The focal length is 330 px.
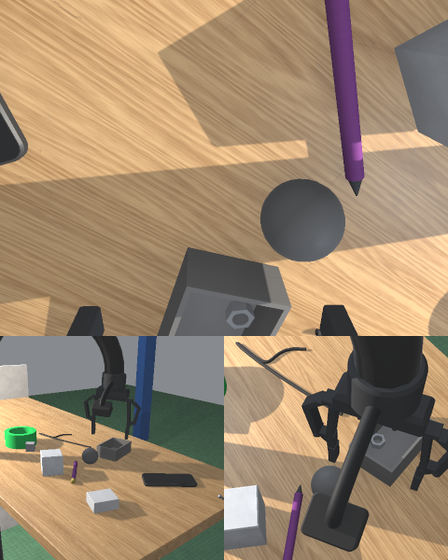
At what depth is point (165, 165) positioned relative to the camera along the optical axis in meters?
0.21

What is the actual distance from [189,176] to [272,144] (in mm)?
57

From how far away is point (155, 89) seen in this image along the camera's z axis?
188mm

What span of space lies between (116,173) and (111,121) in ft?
0.11

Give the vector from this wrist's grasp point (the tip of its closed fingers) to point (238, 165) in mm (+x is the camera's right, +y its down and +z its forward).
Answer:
(14, -64, 76)

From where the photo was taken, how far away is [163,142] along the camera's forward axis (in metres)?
0.20

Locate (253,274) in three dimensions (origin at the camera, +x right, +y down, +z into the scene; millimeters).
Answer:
(21, 75, 234)

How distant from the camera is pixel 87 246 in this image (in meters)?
0.23

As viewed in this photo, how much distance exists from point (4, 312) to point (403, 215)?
0.31m

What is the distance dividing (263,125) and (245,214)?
0.212 ft

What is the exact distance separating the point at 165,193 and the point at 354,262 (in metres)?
0.15

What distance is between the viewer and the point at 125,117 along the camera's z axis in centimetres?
19.3

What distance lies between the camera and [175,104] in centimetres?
19.2

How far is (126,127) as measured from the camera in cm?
19.5

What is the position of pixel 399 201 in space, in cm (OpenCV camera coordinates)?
(12.3, 2.3, 23.4)

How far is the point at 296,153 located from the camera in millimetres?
212

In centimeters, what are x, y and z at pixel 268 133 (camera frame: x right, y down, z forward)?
(2.7, -2.2, 20.5)

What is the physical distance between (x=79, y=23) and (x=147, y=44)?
0.04 meters

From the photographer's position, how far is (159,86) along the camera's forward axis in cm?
18.7
